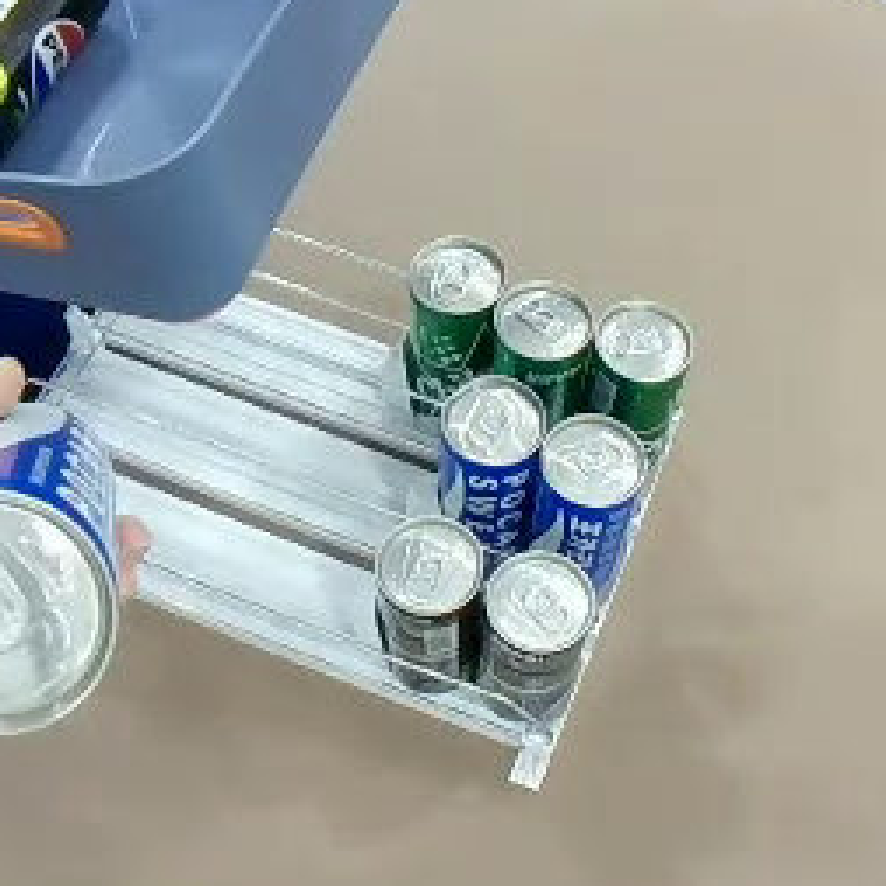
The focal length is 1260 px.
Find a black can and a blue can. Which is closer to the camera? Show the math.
Black can: pixel (33, 26), depth ≈ 49.6 cm
Blue can: pixel (492, 418), depth ≈ 61.0 cm
Comparison: 49.6 < 61.0
Answer: black can
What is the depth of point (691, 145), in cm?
89.6
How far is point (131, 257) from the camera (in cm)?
44.9
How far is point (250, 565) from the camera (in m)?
0.710
